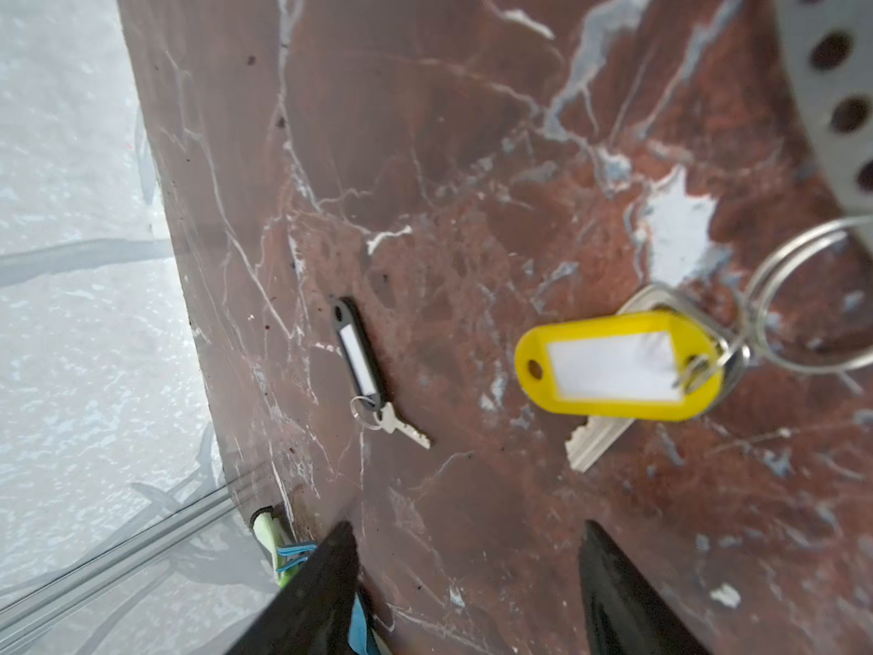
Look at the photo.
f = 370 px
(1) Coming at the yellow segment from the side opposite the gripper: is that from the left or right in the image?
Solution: right
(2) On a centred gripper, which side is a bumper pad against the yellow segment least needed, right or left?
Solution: left
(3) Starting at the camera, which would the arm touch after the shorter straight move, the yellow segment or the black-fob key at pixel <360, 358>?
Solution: the yellow segment
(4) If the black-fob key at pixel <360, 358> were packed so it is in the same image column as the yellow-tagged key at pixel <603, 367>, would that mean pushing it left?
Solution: no
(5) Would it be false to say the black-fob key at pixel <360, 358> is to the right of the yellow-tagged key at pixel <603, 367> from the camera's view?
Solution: yes
